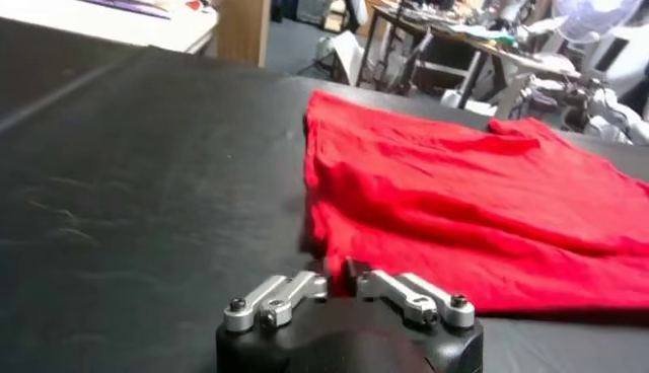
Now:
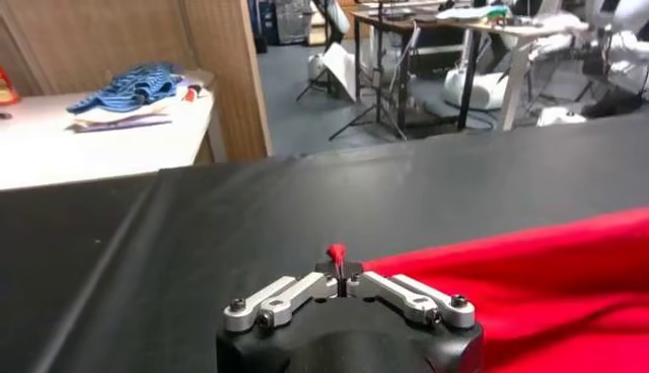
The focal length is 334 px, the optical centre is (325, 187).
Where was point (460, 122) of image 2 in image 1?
hidden
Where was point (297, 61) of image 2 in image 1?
[308, 39]
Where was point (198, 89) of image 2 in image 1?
[204, 4]
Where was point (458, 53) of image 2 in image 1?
[461, 78]
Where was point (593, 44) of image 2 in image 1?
[580, 91]
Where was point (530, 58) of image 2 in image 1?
[524, 94]
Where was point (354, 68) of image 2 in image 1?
[360, 61]
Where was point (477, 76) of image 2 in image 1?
[471, 100]
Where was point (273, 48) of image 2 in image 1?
[288, 21]
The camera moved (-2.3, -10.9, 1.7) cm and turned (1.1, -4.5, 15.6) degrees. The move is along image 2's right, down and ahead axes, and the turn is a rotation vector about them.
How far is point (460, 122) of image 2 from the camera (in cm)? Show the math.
Match in image 1: hidden, so can't triangulate
Depth by eye ≈ 245.5 cm
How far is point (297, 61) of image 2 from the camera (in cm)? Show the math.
Match in image 1: (308, 39)
Lens distortion: small
With the camera's turn undone = (308, 39) rotated by (-1.1, 4.5, -15.6) degrees = (296, 54)
Parallax in y = 54 - 61 = -7 px, too small to triangulate
Depth by eye ≈ 470.8 cm
